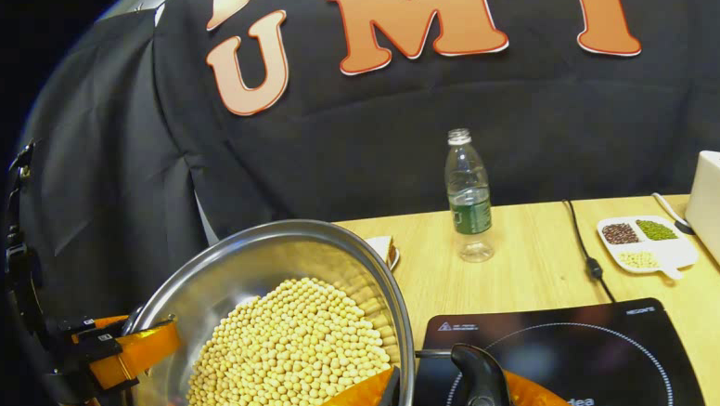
**Measure the straight-line distance from the induction cooktop at 584,355 to the surface at 324,256. I need it in millimetres.**
The vector from the induction cooktop at 584,355 to the surface at 324,256 has a length of 236 millimetres.

**Measure the straight-line distance from the surface at 684,318 to the sectioned dish at 645,242. I need it in millimetres.**
The vector from the surface at 684,318 to the sectioned dish at 645,242 has a length of 165 millimetres.

**Measure the straight-line distance from the surface at 519,138 to the surface at 427,288. I need it in millimetres.**
The vector from the surface at 519,138 to the surface at 427,288 has a length of 401 millimetres.

**Measure the straight-line distance from the surface at 677,279 to the surface at 621,314. I need it in millimetres.**
The vector from the surface at 677,279 to the surface at 621,314 has a length of 161 millimetres.

